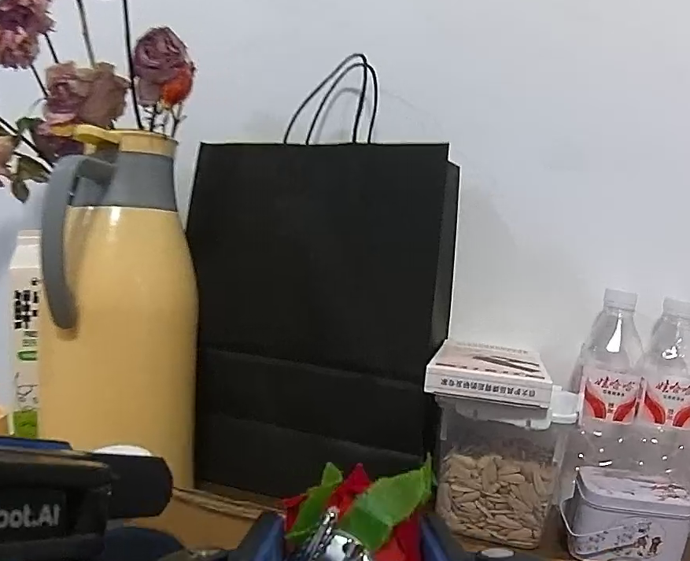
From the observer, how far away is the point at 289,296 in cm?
52.0

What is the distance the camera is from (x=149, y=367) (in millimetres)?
424

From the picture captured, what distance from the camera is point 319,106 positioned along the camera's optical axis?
0.621 m

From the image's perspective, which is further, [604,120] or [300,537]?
[604,120]

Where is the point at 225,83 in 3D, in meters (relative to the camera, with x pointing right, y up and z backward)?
(-0.139, 0.237, -0.656)

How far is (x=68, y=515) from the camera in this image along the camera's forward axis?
90 mm

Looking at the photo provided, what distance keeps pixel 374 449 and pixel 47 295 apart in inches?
11.51

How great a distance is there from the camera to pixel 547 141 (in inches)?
21.85

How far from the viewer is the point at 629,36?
527mm

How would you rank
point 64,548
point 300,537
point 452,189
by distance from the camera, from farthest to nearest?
point 452,189 > point 300,537 > point 64,548

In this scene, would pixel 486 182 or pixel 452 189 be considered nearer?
pixel 452 189

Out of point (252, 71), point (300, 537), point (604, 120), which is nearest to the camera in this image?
point (300, 537)

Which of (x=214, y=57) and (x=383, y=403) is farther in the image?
(x=214, y=57)

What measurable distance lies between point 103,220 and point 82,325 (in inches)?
3.19

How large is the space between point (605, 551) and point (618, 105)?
42.4 cm

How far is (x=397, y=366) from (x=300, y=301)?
10.4 centimetres

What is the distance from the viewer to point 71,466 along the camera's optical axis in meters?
0.093

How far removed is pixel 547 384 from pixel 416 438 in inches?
4.83

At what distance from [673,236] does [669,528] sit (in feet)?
0.929

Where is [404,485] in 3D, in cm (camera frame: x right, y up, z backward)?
(1.4, -4.9, -13.3)

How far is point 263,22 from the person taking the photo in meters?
0.642

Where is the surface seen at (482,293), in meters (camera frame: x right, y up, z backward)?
(0.137, -0.011, -0.575)

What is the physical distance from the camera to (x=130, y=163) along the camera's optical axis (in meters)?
0.433
